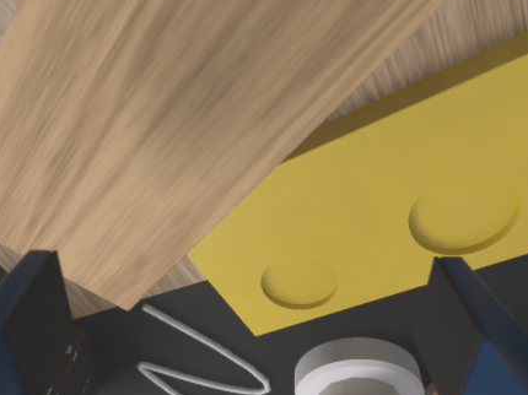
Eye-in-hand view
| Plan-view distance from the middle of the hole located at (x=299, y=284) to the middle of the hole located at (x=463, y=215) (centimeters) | 9 |
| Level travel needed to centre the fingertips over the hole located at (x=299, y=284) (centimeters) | 12 |
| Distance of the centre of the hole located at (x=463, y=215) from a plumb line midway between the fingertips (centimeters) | 12 |
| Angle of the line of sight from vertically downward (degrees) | 35 |
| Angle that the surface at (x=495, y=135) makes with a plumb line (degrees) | 90 |
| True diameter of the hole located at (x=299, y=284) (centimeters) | 4 |
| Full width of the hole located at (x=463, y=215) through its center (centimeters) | 5 |
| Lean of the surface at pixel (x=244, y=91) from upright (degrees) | 90 |
